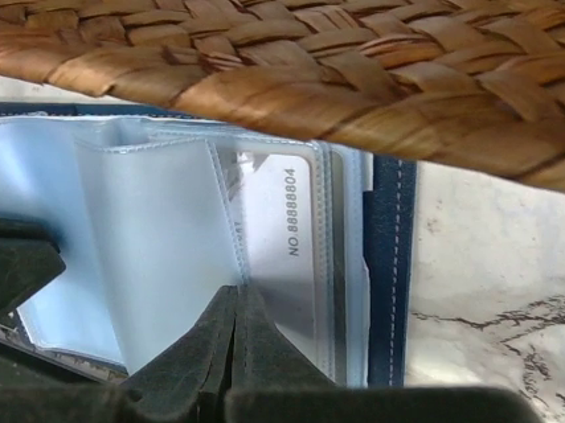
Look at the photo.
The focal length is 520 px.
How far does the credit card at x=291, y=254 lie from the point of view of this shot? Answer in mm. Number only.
140
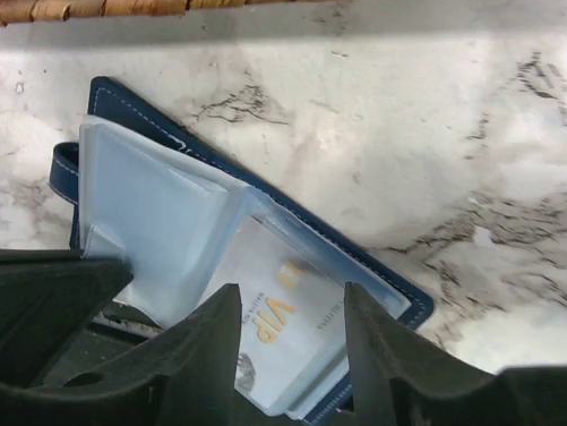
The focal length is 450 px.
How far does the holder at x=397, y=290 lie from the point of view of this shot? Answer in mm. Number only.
162
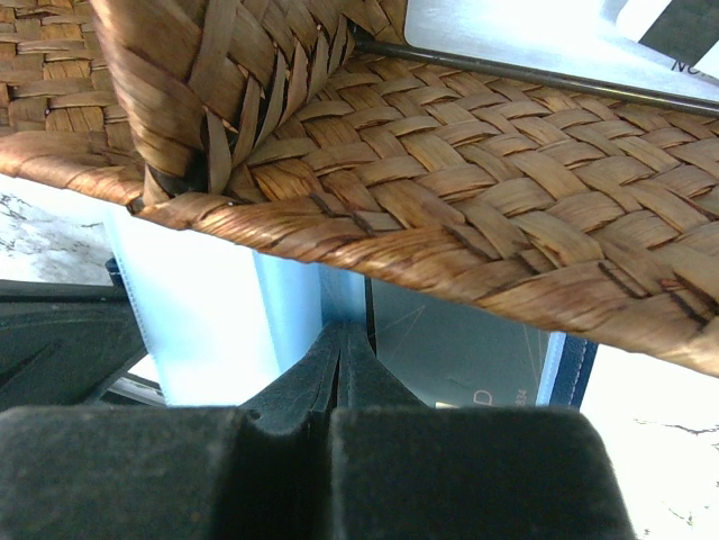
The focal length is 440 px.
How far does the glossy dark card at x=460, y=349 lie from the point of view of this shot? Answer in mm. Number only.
136
